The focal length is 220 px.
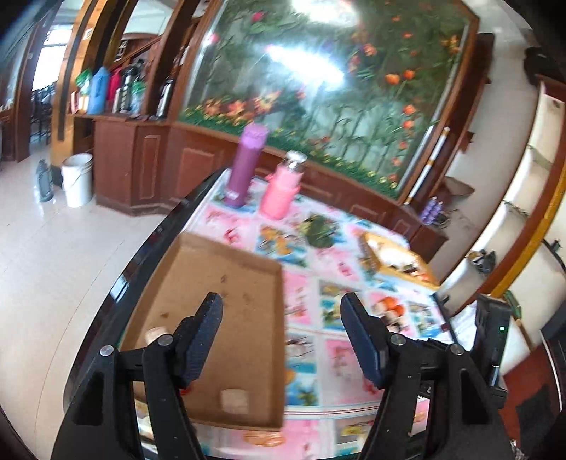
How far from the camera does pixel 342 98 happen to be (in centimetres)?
118.2

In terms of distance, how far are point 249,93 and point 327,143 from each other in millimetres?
627

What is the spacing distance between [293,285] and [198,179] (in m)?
1.26

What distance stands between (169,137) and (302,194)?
1.02 m

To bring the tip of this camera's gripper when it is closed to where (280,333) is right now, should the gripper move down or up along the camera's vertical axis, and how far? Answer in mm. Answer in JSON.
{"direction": "down", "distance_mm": 108}

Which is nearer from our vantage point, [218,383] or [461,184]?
[218,383]

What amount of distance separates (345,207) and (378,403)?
1.43m

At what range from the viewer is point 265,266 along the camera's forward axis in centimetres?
41.6

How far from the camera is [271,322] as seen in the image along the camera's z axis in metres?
0.34

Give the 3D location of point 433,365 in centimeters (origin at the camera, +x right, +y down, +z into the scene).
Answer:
(5.4, 4.6, 5.4)

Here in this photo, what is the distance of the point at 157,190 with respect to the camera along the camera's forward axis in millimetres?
1441

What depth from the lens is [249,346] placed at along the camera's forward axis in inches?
11.33

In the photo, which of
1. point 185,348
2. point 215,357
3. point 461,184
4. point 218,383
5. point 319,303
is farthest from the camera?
point 461,184

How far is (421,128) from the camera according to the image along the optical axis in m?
1.26

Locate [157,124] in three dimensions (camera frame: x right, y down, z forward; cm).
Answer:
(-81.2, -74.1, 110.6)

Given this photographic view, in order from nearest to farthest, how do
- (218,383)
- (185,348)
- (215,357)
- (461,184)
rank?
(185,348), (218,383), (215,357), (461,184)

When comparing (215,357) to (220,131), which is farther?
(220,131)

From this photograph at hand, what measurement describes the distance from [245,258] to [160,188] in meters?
1.41

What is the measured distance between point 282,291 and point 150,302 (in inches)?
8.49

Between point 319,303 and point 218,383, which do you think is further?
point 319,303

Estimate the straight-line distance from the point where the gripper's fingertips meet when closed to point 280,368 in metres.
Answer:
0.19

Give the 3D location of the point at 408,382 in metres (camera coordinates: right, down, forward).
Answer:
(0.040, 0.046, 0.049)

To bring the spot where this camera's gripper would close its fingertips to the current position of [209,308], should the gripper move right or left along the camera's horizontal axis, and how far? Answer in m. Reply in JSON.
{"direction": "left", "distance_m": 0.036}

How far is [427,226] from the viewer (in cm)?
147.9

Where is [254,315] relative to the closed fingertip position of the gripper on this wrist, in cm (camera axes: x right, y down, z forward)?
(-4.4, 9.1, 20.6)

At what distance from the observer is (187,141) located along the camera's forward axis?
4.098ft

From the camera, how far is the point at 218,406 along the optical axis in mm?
200
